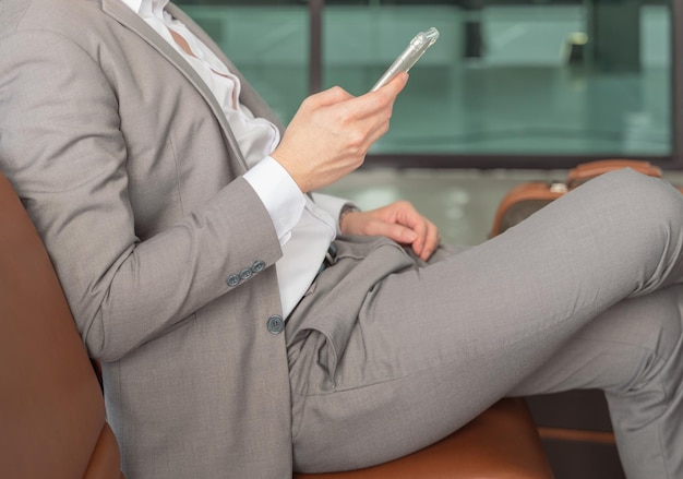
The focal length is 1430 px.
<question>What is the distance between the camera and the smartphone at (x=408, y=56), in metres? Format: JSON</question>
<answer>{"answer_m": 1.47}</answer>
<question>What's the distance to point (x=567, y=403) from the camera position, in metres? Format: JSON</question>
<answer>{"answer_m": 1.94}</answer>
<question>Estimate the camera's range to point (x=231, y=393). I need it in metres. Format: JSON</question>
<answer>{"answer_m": 1.46}</answer>
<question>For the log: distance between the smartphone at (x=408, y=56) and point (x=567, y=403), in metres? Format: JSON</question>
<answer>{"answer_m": 0.67}</answer>
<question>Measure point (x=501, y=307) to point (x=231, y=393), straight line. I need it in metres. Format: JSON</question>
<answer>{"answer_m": 0.29}</answer>
